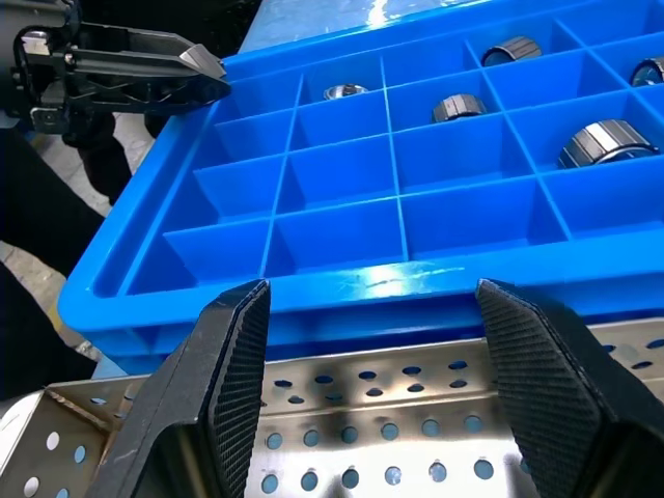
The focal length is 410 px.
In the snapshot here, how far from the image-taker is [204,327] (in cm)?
7.6

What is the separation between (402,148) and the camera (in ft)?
0.658

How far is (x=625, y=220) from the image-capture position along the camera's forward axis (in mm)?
170

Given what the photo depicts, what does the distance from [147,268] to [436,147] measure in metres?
0.144

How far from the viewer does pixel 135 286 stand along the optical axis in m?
0.163

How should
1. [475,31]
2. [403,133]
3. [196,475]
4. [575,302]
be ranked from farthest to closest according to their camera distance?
[475,31] → [403,133] → [575,302] → [196,475]

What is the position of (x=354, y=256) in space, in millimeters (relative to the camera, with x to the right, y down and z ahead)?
(13, 4, 190)

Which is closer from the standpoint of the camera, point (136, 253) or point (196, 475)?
point (196, 475)

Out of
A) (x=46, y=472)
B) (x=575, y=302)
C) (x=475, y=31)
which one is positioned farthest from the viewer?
(x=475, y=31)

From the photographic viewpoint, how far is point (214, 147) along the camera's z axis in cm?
24.5

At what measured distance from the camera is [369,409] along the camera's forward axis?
157mm

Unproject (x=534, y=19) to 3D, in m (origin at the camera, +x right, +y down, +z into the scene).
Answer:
(0.125, -0.137, 0.243)

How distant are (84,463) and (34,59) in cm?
17.6

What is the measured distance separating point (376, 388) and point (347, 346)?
0.067ft

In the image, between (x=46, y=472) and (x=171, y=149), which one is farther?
(x=171, y=149)

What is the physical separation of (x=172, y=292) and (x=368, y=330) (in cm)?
6.7

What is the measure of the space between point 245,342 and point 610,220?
0.166 metres

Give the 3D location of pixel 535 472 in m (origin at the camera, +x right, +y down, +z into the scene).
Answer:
(0.039, 0.042, 0.076)

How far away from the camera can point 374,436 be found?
0.150 metres

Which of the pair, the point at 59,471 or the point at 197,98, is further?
the point at 197,98

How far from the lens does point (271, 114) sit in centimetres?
24.0

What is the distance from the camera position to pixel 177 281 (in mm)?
189

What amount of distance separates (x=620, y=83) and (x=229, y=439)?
22.0 cm
